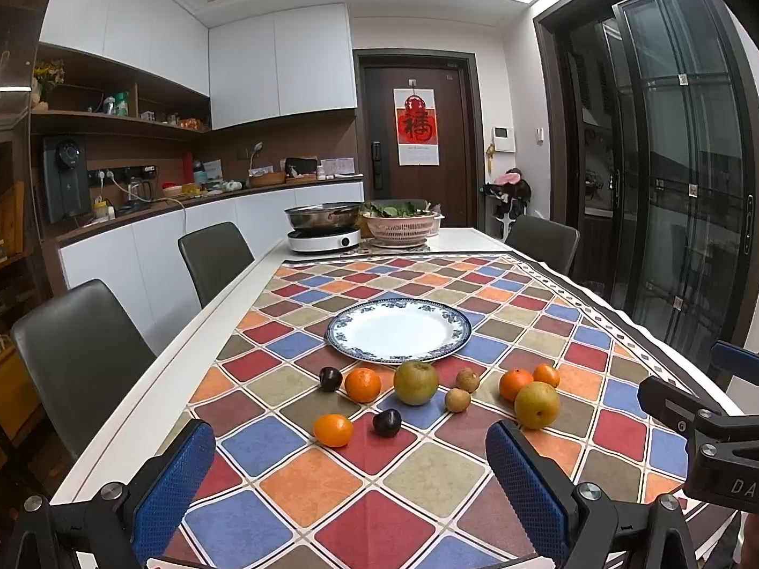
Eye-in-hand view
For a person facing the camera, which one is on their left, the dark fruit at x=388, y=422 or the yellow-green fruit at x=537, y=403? The yellow-green fruit
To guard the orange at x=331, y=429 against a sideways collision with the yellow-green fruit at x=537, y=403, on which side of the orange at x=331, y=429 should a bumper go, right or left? Right
